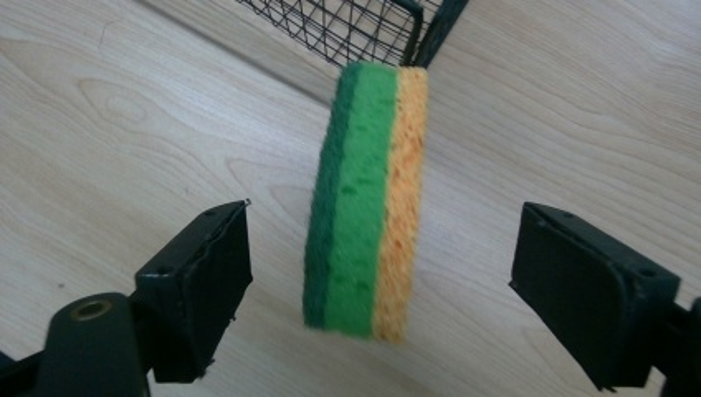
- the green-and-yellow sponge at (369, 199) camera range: 8.6 centimetres.
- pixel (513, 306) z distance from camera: 18.2 centimetres.
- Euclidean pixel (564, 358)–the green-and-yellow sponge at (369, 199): 15.9 centimetres.
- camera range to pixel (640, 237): 19.1 centimetres.
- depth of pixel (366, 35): 20.9 centimetres.
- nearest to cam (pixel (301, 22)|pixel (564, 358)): Pixel (564, 358).
